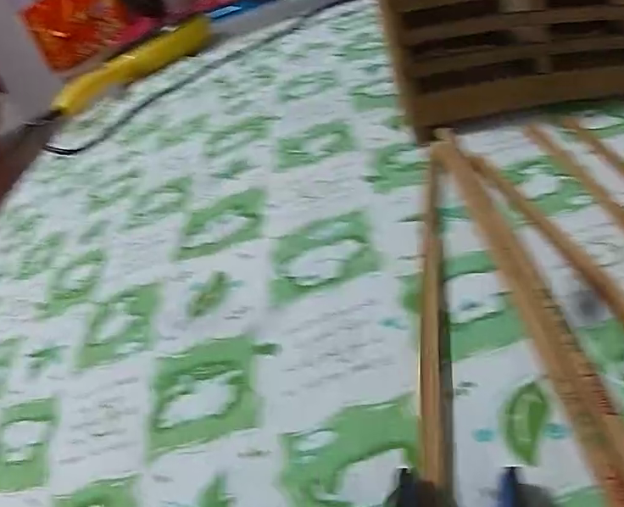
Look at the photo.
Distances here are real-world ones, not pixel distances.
What distance separates the spot at pixel (415, 197) from the spot at pixel (400, 358)? -> 3.3 inches
How far does the camera sit from the spot at pixel (415, 197)? -> 8.5 inches
Depth estimate for the spot at pixel (400, 358), please. -> 6.0 inches
Checking: how far is the spot at pixel (381, 488) from my camera right now? -> 4.8 inches
Is the spot at pixel (584, 90) more in the foreground than the spot at pixel (563, 314)? Reply YES or NO. -> NO
From the viewpoint of this shot, is the spot at pixel (571, 431) under 2 inches away? Reply YES or NO. -> NO
distance camera the spot at pixel (358, 436) -> 5.4 inches
